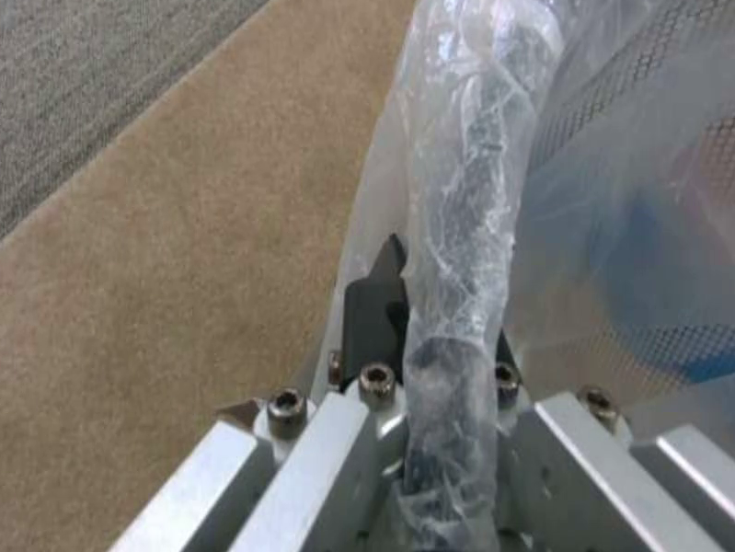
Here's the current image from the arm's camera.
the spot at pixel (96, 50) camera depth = 46.9cm
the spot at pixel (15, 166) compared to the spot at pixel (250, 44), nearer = the spot at pixel (15, 166)
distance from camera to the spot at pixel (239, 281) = 38.9cm
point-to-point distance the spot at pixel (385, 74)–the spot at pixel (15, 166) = 38.6cm
